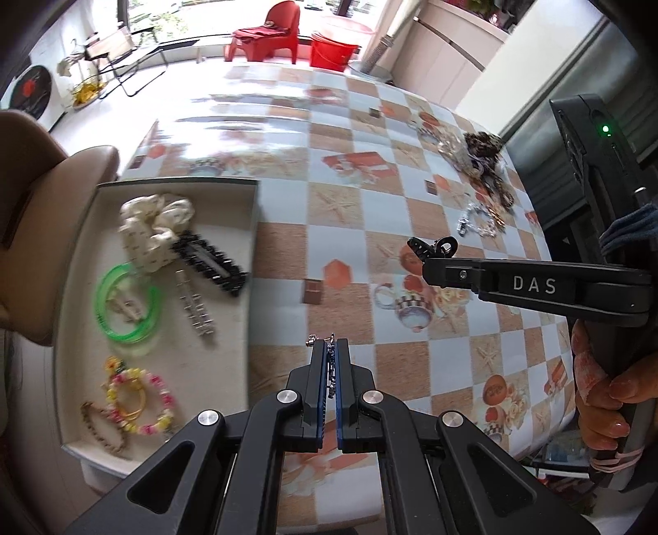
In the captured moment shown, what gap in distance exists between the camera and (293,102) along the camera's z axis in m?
0.34

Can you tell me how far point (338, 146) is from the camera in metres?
0.33

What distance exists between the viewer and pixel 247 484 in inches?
1.52

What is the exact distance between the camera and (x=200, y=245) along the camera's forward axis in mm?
212

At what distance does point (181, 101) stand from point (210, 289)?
13.85 inches

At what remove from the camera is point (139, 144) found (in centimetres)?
25.1

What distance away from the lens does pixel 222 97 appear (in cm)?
31.4

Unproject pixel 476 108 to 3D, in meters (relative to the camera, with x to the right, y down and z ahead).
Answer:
(0.499, -0.595, 0.614)

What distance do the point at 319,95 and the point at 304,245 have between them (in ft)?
1.00

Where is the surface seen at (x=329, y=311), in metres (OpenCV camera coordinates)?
(-0.002, 0.029, 0.245)

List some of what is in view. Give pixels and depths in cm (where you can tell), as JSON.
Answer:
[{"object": "black barrette", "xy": [209, 263], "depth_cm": 21.2}, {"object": "cream dotted scrunchie", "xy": [154, 224], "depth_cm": 19.9}, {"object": "grey tray", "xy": [253, 230], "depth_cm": 23.2}, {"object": "silver clip", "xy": [193, 304], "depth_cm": 20.8}, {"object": "beaded bracelet", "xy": [137, 395]}, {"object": "red chair", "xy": [267, 35]}]

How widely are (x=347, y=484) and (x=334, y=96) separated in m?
0.56

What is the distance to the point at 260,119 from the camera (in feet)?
1.03

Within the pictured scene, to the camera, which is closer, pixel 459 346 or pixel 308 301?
pixel 308 301

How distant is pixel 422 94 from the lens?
1.09 metres

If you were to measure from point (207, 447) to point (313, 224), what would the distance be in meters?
0.25

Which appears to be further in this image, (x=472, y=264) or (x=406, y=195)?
(x=406, y=195)

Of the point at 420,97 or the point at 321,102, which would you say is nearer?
the point at 321,102
